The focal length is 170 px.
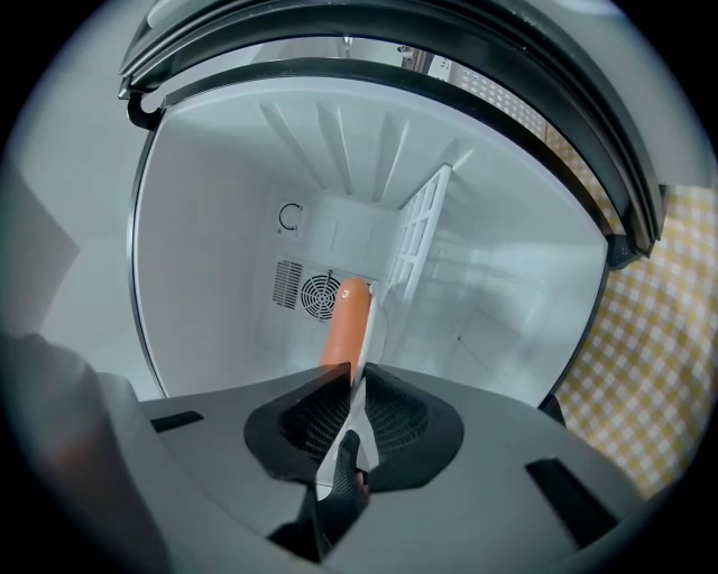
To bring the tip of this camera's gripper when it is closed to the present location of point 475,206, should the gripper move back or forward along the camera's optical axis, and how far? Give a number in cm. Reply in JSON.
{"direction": "forward", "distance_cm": 3.3}

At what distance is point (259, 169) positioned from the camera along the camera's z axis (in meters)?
0.189

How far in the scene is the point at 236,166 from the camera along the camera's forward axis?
15.4 centimetres

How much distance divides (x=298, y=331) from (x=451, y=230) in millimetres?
336

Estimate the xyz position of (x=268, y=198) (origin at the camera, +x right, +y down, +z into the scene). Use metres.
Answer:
(-0.153, -0.143, 0.249)

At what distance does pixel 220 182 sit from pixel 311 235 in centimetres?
15.9

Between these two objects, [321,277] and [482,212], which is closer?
[482,212]

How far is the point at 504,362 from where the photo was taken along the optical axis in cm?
16.3

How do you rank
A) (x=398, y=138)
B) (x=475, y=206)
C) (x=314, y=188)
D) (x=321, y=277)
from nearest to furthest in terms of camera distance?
1. (x=398, y=138)
2. (x=475, y=206)
3. (x=314, y=188)
4. (x=321, y=277)

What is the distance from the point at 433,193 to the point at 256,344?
0.414 m

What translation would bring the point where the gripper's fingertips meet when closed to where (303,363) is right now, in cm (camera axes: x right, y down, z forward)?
(-11.3, 12.1, 23.0)

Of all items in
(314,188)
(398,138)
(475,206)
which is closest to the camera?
(398,138)

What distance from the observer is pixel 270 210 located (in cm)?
26.4

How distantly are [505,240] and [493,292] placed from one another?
0.079 m

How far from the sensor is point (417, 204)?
0.485 ft

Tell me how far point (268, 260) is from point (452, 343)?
376 millimetres

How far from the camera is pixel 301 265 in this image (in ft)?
0.955

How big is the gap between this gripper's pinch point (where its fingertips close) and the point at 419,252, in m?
0.089

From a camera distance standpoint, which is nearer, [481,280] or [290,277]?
[481,280]

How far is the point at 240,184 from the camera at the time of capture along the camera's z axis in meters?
0.178

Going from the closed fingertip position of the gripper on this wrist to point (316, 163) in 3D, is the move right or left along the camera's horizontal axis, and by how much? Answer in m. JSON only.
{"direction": "left", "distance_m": 0.036}

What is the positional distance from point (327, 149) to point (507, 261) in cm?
26.8

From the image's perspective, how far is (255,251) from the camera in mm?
270

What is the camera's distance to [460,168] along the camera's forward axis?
0.307 feet

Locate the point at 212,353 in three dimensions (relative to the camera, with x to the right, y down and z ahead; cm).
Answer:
(-22.8, 11.0, 20.4)

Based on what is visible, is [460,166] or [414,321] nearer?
[460,166]

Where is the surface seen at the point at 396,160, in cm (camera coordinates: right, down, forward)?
(2.9, -9.6, 11.3)
